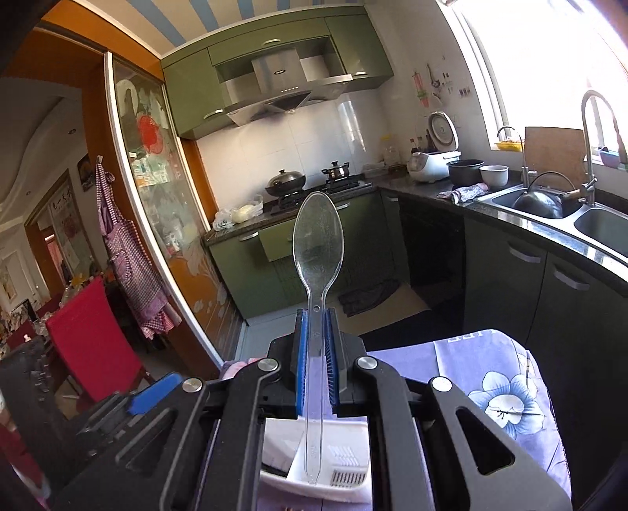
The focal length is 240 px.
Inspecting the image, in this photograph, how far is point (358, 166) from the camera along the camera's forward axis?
81.66 inches

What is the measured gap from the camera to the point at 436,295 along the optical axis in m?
1.233

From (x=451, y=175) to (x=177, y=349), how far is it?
6.143ft

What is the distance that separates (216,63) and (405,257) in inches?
79.30

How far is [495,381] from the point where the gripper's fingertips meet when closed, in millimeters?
356

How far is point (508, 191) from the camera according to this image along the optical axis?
0.739m

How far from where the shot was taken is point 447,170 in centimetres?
112.5

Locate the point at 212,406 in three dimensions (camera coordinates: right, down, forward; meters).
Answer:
(-0.032, 0.048, 0.063)

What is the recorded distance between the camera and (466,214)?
2.432 ft

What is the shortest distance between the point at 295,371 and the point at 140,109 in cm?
171.5

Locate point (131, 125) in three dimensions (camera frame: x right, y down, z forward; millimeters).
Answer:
(-1020, -755, 923)

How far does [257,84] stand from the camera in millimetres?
1674

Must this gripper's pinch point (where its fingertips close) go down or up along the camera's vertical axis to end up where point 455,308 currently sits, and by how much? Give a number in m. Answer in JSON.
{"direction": "down", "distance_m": 0.207}

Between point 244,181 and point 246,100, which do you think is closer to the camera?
point 246,100

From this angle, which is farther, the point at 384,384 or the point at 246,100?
the point at 246,100

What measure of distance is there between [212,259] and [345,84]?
167.2 cm

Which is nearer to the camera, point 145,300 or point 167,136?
point 145,300

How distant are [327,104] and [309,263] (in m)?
2.206

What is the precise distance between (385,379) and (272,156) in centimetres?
214.6

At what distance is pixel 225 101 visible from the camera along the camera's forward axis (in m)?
1.431

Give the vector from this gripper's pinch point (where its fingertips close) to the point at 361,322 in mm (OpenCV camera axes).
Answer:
(339, 393, 1467)

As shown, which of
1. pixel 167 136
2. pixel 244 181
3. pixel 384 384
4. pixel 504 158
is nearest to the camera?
pixel 384 384

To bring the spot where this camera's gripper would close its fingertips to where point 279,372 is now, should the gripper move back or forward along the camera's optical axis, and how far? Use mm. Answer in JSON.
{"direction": "back", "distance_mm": 52}

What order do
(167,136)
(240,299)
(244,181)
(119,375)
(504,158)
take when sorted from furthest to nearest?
(244,181) > (240,299) > (167,136) > (504,158) > (119,375)

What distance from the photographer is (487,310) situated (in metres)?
0.761

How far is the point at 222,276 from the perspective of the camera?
70.81 inches

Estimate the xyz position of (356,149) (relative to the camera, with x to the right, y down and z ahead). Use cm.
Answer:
(41.1, -99.8, 202.4)
